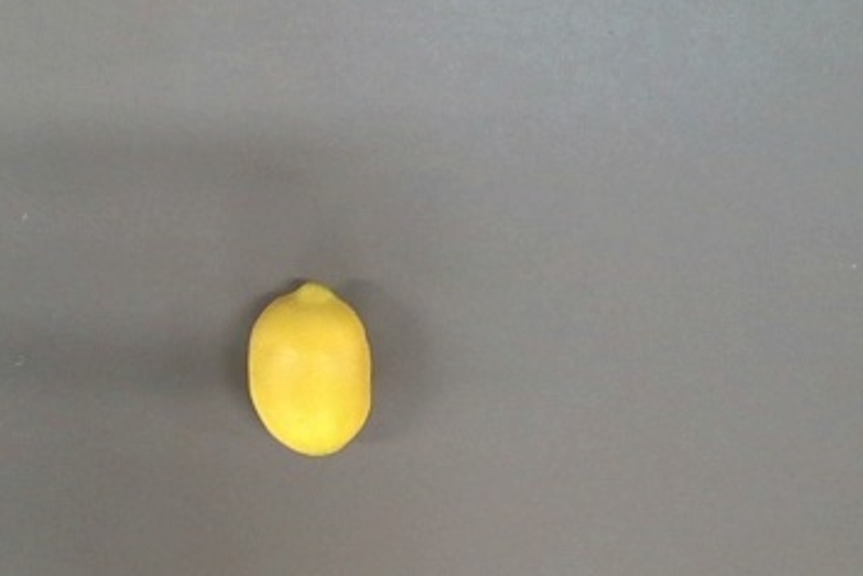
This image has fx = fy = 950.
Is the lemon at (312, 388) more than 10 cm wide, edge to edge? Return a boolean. false
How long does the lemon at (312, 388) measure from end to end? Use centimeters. 8.7
